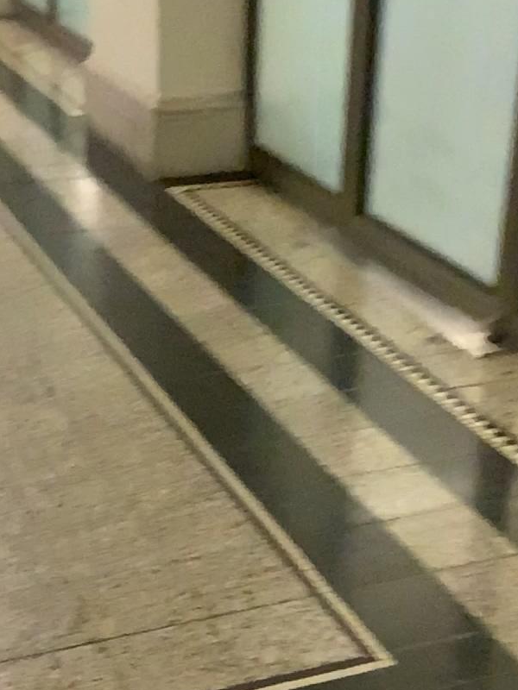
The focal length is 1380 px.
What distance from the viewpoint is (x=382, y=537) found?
103 inches

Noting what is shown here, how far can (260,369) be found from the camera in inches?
133

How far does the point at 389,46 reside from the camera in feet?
13.8

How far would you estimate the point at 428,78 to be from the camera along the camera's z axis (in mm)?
3911

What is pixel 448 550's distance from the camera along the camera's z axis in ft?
8.51

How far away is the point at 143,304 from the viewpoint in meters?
3.78

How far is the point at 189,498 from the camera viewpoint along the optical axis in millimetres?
2755

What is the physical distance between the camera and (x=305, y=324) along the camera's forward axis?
370cm

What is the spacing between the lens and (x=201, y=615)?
237 cm
